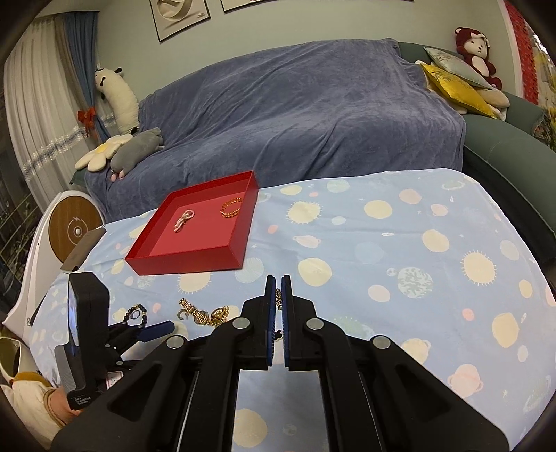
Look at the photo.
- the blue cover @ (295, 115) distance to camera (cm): 99.6
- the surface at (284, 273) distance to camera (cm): 29.3
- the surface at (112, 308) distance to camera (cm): 29.7
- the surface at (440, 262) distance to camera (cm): 23.4
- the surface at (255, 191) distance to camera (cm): 47.2
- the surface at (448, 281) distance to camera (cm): 20.8
